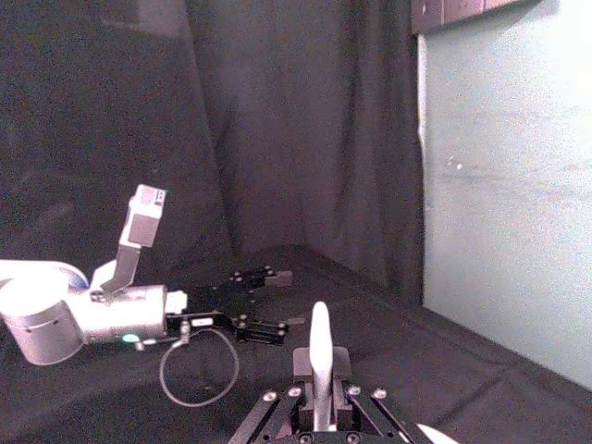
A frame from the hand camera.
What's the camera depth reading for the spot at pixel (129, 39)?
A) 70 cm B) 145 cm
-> A)
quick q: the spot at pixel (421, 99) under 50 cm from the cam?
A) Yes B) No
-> B)
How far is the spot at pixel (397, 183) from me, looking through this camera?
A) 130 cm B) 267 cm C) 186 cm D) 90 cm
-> D)
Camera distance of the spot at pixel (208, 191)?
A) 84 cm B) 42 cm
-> A)
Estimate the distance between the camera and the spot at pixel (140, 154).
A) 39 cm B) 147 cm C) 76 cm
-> C)
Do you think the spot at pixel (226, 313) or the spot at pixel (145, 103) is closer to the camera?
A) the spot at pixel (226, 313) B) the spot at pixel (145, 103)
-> A)
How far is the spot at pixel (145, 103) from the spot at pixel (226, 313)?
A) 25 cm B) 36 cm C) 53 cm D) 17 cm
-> C)
